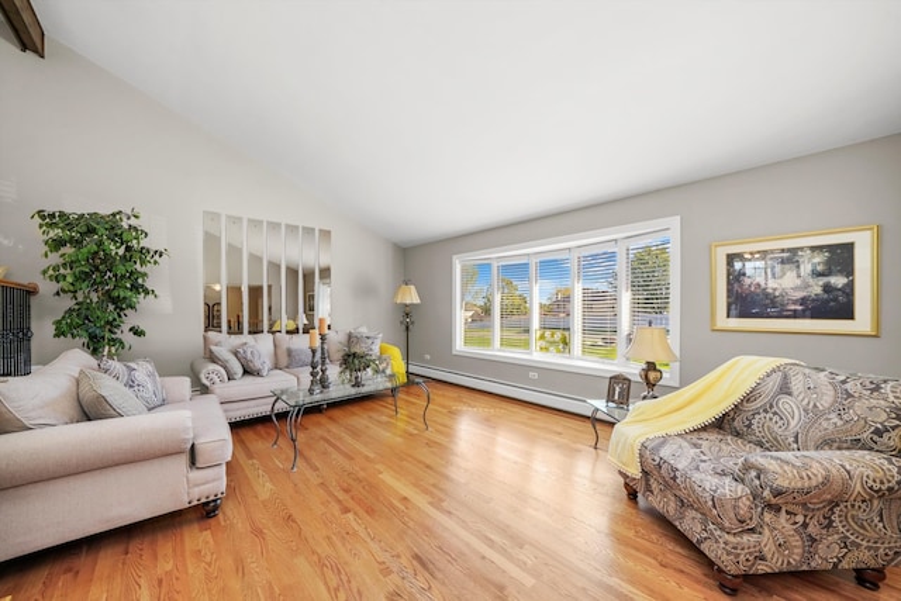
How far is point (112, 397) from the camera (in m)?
1.798
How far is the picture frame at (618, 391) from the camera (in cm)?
280.9
